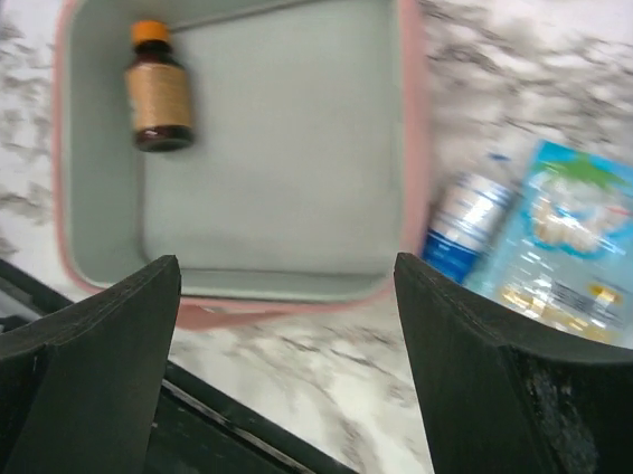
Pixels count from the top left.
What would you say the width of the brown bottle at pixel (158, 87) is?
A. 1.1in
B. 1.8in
B

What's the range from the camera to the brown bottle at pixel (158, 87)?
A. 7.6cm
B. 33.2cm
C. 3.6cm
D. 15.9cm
B

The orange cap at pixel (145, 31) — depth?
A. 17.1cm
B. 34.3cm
B

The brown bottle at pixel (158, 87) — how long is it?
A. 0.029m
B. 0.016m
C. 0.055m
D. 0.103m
D

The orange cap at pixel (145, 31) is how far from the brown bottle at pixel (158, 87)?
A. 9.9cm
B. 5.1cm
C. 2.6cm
B

